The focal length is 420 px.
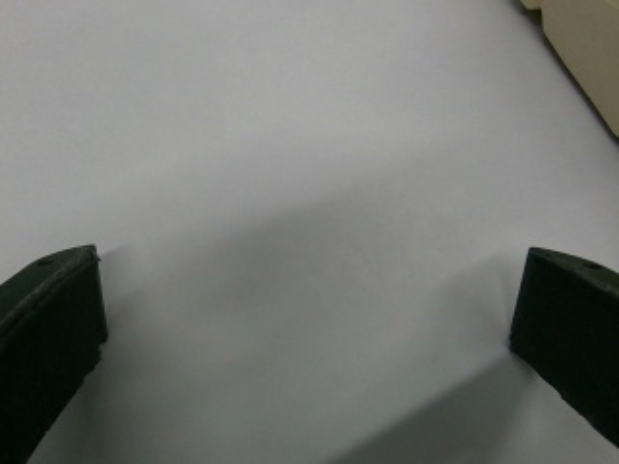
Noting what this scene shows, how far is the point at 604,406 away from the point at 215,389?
73 mm

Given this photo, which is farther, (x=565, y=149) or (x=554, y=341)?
(x=565, y=149)

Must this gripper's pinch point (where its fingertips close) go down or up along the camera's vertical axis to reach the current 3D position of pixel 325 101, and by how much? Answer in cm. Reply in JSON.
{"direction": "up", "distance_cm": 4.6}

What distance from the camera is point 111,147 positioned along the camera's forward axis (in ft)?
0.382

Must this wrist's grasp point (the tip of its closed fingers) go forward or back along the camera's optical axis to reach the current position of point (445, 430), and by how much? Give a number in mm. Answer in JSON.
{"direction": "back", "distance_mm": 19}

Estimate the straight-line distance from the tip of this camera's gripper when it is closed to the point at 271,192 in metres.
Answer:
0.020

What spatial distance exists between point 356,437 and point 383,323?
1.02 inches

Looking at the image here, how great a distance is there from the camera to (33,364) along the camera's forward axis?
0.059 m

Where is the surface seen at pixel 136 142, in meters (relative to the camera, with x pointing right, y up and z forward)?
(-0.051, 0.026, 0.118)

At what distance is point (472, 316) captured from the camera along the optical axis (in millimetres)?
104

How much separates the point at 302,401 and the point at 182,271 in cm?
4.2

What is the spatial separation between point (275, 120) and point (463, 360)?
0.081m

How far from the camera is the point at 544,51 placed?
145 mm

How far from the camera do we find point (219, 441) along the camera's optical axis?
3.48 inches

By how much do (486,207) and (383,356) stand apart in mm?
50

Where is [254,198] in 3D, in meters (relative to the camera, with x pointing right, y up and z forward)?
(-0.015, 0.009, 0.113)

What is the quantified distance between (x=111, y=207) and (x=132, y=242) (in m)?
0.012

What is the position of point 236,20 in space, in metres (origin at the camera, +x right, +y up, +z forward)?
(-0.025, 0.073, 0.142)

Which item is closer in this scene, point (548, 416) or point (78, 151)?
point (548, 416)

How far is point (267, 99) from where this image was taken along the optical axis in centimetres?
12.8

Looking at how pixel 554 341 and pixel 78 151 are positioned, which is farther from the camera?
pixel 78 151

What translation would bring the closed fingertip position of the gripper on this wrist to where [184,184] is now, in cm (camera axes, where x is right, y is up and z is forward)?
(-3.4, 2.0, 0.0)

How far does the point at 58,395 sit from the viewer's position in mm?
66

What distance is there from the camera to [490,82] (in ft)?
0.450

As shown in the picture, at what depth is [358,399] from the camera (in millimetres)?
95
